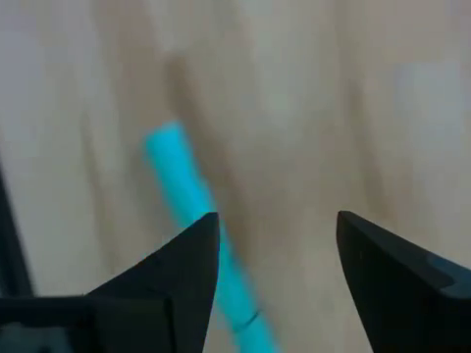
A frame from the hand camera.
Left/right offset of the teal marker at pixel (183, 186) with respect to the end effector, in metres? 0.042 left
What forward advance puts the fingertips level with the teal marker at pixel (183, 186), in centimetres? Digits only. 3.4
